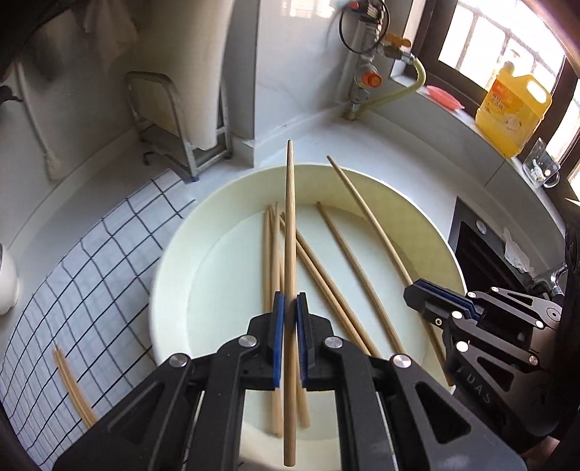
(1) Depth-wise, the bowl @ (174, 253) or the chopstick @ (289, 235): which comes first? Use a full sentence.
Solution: Between the bowl @ (174, 253) and the chopstick @ (289, 235), the one closer to the camera is the chopstick.
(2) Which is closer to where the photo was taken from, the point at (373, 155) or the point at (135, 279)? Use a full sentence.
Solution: The point at (373, 155) and the point at (135, 279) differ in depth, and the closer of them is the point at (135, 279).
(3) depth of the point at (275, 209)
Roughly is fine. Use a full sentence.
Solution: The camera is separated from the point at (275, 209) by 26 cm.
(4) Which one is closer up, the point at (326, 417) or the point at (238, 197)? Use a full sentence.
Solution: Depth-wise, of the point at (326, 417) and the point at (238, 197), the nearer is the point at (326, 417).
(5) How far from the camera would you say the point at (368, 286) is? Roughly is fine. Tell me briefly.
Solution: The point at (368, 286) is at a depth of 22 cm.
